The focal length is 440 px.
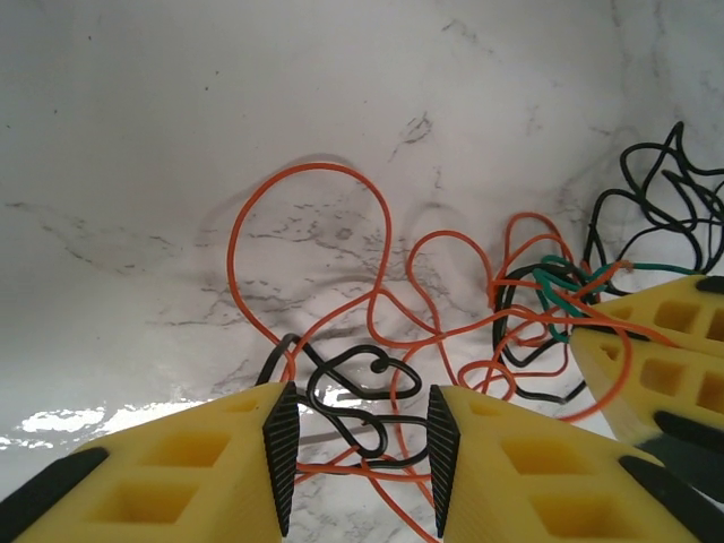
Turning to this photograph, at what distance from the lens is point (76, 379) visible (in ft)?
0.370

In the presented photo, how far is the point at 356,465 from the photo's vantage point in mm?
162

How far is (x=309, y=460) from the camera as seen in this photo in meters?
0.154

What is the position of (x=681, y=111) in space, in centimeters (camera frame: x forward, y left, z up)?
(23.1, -17.0, 8.4)

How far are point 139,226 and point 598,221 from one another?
7.84 inches

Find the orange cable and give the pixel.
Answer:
(308,166)

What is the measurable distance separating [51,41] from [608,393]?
0.171 metres

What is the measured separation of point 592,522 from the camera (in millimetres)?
61

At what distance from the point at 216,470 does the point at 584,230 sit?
199mm

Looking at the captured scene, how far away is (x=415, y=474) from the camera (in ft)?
0.575

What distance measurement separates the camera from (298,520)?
156 millimetres

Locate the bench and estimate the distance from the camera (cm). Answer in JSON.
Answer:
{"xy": [137, 136], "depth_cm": 10.9}

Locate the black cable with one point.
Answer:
(396, 364)

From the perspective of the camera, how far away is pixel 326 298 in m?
0.145

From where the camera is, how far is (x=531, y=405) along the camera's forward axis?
212 mm

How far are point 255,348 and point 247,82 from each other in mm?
77

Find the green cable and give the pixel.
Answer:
(546, 287)

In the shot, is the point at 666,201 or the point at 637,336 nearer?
the point at 637,336

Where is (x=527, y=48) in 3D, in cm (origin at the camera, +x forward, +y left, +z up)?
(16.8, -6.5, 8.6)

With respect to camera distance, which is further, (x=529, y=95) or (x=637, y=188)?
(x=637, y=188)

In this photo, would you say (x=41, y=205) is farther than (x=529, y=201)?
No
